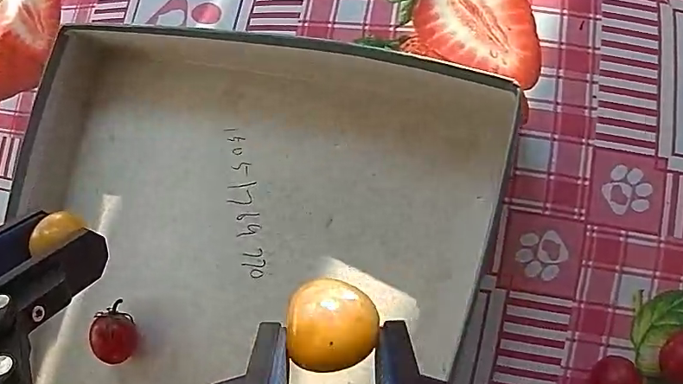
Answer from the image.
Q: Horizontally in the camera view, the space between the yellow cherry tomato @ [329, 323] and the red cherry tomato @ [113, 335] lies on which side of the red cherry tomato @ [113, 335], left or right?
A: Right
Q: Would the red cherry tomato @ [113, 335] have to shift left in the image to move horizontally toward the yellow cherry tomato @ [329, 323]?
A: No
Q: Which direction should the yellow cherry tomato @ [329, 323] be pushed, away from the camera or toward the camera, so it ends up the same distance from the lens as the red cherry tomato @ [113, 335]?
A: Away from the camera
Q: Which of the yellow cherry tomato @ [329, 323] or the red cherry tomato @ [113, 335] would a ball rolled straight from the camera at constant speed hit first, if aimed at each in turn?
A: The yellow cherry tomato
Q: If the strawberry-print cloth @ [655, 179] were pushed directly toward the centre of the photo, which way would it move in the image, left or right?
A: Left
